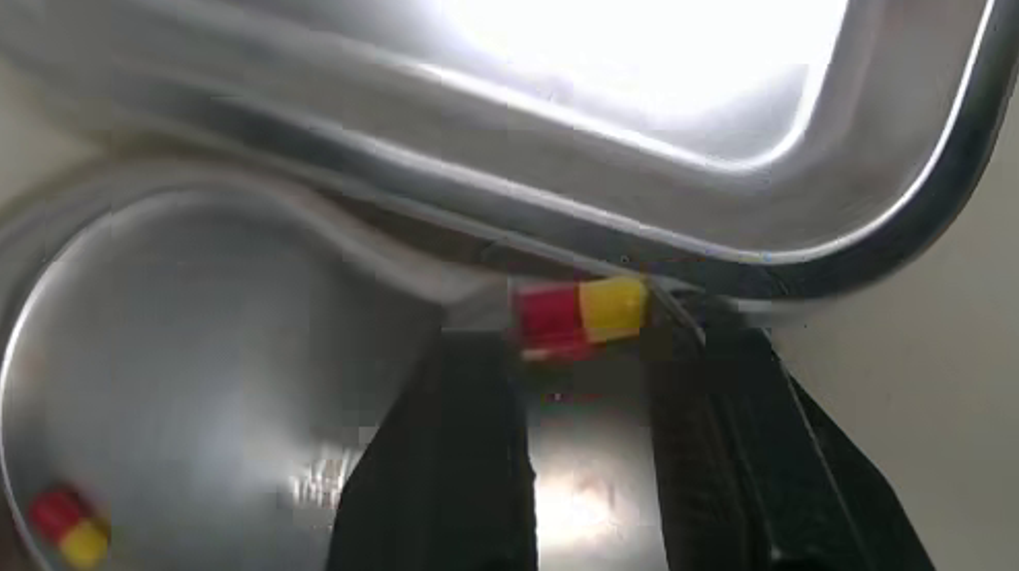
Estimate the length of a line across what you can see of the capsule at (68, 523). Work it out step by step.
True size ≈ 1.7 cm
Endpoints: (39, 494), (101, 557)
Size in the image = √((101 − 39)² + (557 − 494)²) = 88 px
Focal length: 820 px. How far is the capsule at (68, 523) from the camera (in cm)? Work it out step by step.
Distance = focal length × true size ÷ size in the image = 820 × 1.7 ÷ 88 = 15.8 cm
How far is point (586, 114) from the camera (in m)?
0.174
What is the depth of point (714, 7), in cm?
17.5
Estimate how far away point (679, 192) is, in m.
0.167
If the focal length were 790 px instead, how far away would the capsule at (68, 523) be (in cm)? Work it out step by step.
Distance = focal length × true size ÷ size in the image = 790 × 1.7 ÷ 88 = 15.3 cm
